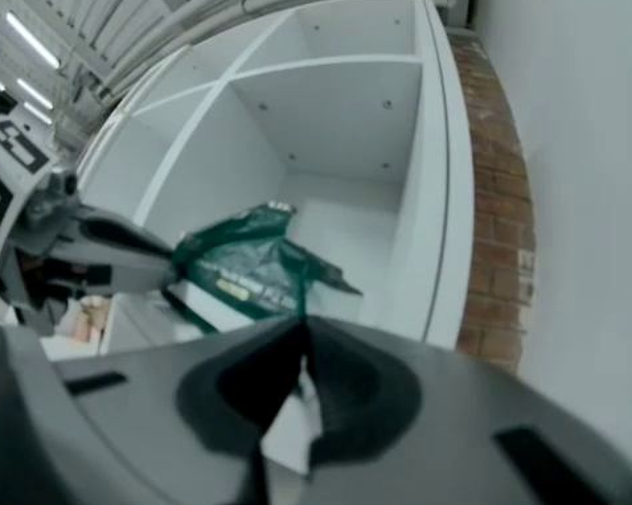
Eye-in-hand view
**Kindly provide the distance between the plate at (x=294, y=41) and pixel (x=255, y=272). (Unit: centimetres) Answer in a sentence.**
I don't see a plate.

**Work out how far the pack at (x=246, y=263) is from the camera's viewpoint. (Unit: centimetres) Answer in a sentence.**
It's roughly 15.3 cm from the lens.

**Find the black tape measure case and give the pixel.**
I can't answer that: there isn't a black tape measure case in the photo.

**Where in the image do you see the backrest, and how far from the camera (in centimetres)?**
I don't see any backrest in this image.

